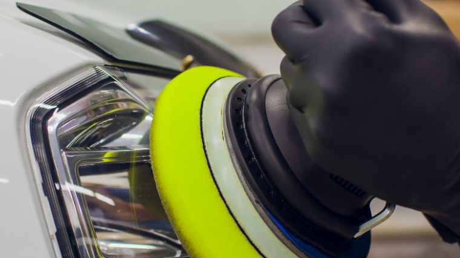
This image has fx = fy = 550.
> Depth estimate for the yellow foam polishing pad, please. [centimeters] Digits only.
31
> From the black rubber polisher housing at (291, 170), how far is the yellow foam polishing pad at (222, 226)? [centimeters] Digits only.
6
